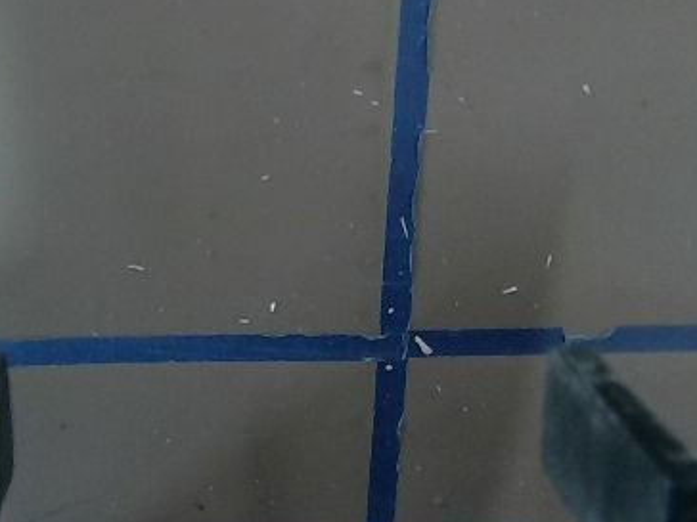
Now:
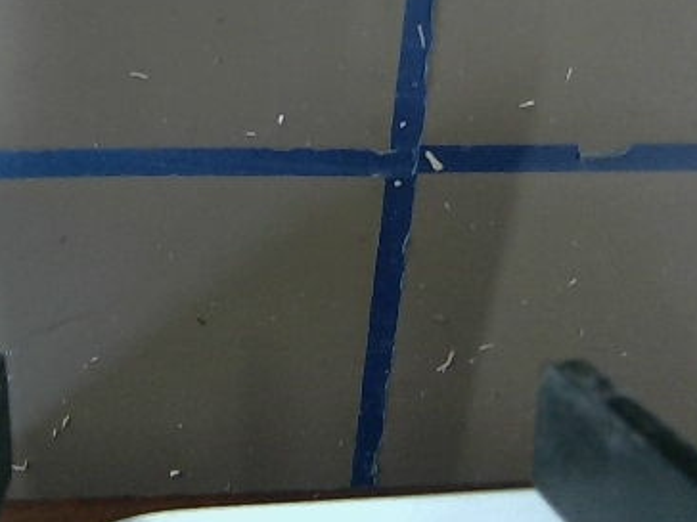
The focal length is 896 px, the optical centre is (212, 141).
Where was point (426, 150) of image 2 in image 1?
[414, 334]
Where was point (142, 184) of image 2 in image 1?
[140, 371]
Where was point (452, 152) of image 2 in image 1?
[440, 336]
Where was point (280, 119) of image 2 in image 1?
[272, 307]
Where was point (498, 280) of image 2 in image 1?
[495, 461]
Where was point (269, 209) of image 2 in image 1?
[264, 393]
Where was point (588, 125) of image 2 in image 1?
[572, 309]
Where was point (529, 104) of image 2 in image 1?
[512, 289]
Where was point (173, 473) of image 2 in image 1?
out of view
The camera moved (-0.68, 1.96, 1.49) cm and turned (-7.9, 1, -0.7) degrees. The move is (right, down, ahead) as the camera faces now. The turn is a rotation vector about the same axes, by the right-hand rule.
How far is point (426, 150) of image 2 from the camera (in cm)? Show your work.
In image 1: (414, 334)
Lens distortion: small
With the camera's turn undone = (414, 334) rotated by (7.9, -1, 0.7) degrees = (392, 209)
Parallax in y = 209 - 150 = 59 px
Pixels from centre = 209 - 141 = 68 px
Depth = (focal length · move down - pixels from centre · move ahead) / parallax = (896 · 1.96 - 68 · 1.49) / 59 = (1756.16 - 101.32) / 59 = 1654.84 / 59 = 28.0 cm
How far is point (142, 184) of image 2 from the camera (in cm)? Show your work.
In image 1: (140, 371)
Lens distortion: small
With the camera's turn undone = (140, 371) rotated by (7.9, -1, 0.7) degrees = (124, 242)
Parallax in y = 242 - 184 = 58 px
Pixels from centre = 242 - 141 = 101 px
Depth = (focal length · move down - pixels from centre · move ahead) / parallax = (896 · 1.96 - 101 · 1.49) / 58 = (1756.16 - 150.49) / 58 = 1605.67 / 58 = 27.7 cm
